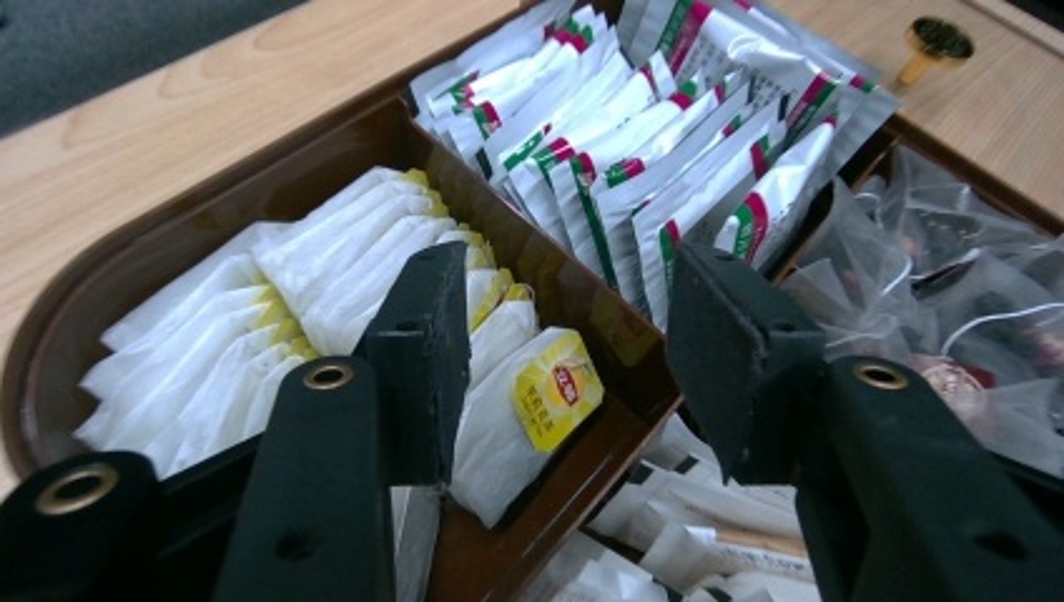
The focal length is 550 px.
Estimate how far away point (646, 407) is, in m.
0.169
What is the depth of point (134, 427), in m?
0.133
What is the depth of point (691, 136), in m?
0.172
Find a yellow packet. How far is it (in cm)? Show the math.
Pixel: (555, 395)
Edges: (523, 424), (589, 359)
Size in the image = √((589 − 523)² + (424 − 359)²) = 93 px
True size ≈ 3.0 cm
Distance = focal length × true size ÷ size in the image = 550 × 3.0 ÷ 93 = 17.7 cm
